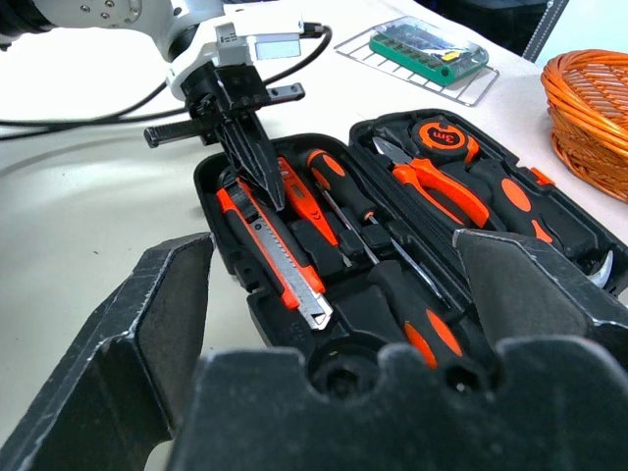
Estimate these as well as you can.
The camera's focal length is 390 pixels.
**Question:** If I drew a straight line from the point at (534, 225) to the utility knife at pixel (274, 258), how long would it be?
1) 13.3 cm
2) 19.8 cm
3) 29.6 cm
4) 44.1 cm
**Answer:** 2

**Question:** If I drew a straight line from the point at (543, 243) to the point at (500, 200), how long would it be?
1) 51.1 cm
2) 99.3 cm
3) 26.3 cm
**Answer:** 3

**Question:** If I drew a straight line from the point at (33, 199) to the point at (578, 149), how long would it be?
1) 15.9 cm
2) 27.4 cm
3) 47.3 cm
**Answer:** 3

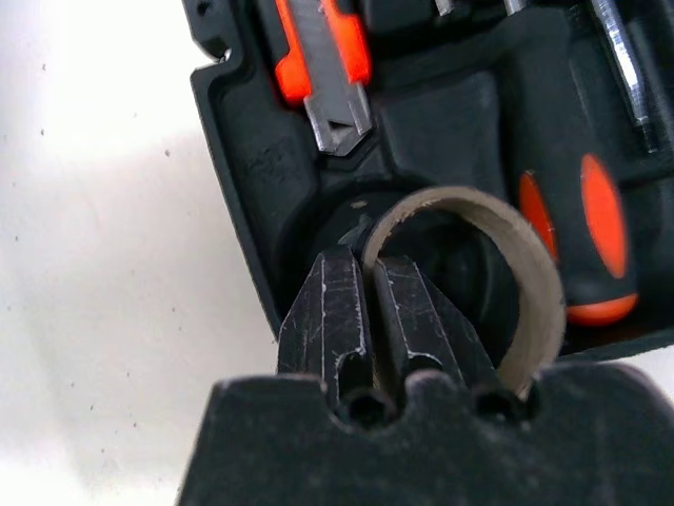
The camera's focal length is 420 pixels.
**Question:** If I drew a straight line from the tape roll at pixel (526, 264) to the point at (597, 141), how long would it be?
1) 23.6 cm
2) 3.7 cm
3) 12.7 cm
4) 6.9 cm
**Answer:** 2

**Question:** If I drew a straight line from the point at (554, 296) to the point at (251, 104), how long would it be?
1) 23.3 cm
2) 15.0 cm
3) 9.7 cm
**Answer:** 3

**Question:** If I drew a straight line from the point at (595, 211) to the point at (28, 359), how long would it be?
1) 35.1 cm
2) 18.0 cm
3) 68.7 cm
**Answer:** 2

